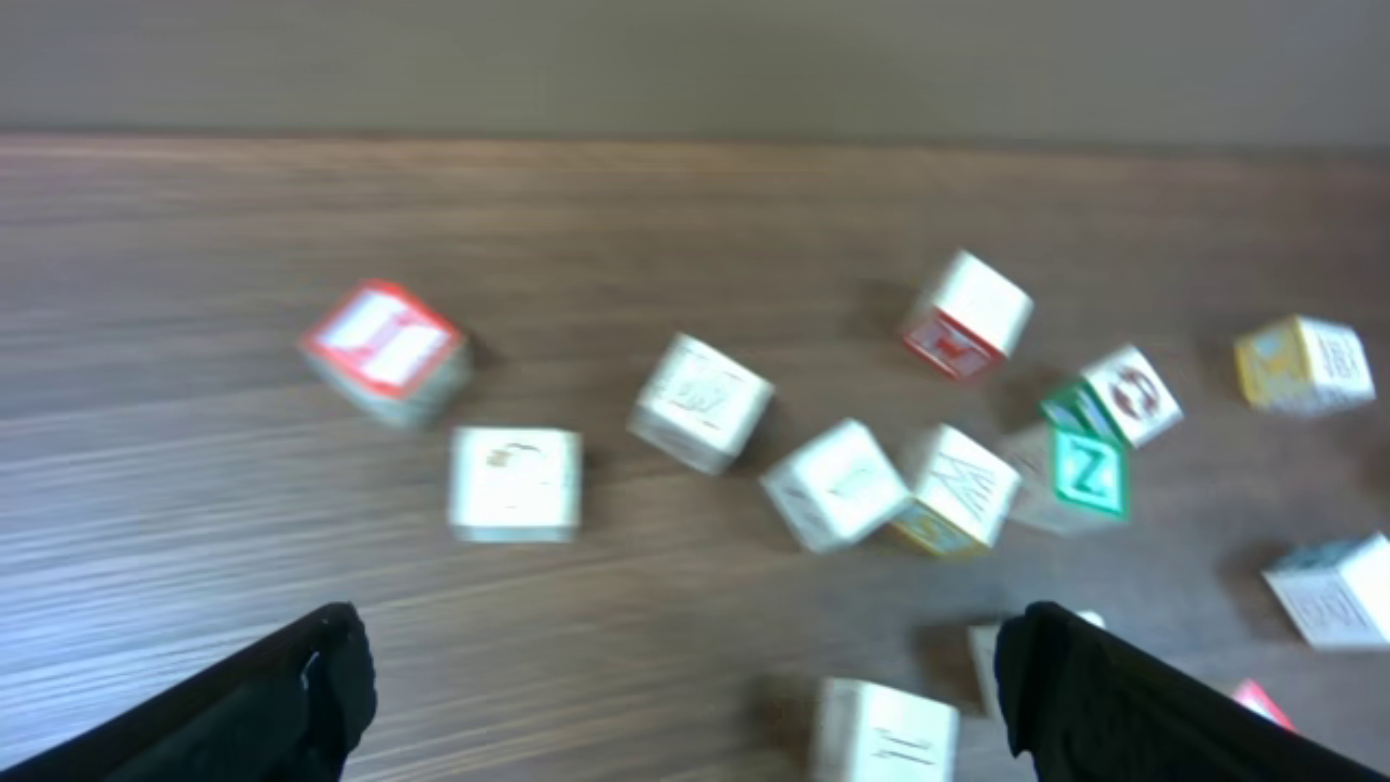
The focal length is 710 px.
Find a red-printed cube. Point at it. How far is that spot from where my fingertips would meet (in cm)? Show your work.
Where the fingertips would meet: pixel (690, 642), depth ≈ 9.5 cm
Red-printed cube: pixel (387, 350), depth ≈ 21.7 cm
Forward = object depth - fingertip depth = 21.7 - 9.5 = 12.2 cm
Right of the fingertips ≈ -9.5 cm
Down from the fingertips ≈ -4.7 cm
Total distance = √(forward² + right² + down²) = √(12.2² + (-9.5)² + (-4.7)²) = 16.2 cm
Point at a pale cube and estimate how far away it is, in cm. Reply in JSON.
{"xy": [515, 483], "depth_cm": 21.3}
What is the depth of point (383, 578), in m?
0.221
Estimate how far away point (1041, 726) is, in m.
0.092
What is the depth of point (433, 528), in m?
0.230
